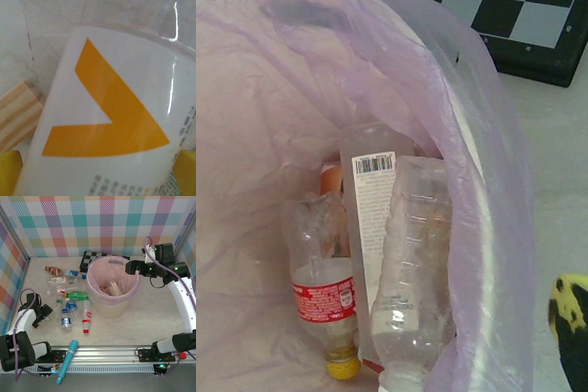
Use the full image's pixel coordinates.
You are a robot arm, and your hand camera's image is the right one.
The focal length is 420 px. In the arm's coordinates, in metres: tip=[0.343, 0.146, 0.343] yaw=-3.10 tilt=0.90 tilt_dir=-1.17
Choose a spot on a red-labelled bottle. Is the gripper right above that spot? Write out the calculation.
Red-labelled bottle: pixel (324, 292)
Going straight down, the gripper lands at: (489, 295)
Offset right in the image ≈ -0.116 m
Offset up in the image ≈ 0.004 m
Image right, in the arm's axes = (cos(yaw), sin(yaw)) = (cos(-3.10), sin(-3.10)) = (-0.999, -0.042)
Image up, in the arm's axes = (-sin(yaw), cos(yaw)) = (0.042, -0.999)
Move = offset right * image right + offset up * image up = -0.116 * (-0.999, -0.042) + 0.004 * (0.042, -0.999) = (0.116, 0.001) m
Target = tip + move = (0.343, 0.146) + (0.116, 0.001) = (0.459, 0.147) m
Length of the move = sqrt(0.116^2 + 0.001^2) = 0.116 m
Lined up (within 0.02 m)? 0.116 >= 0.02, so no
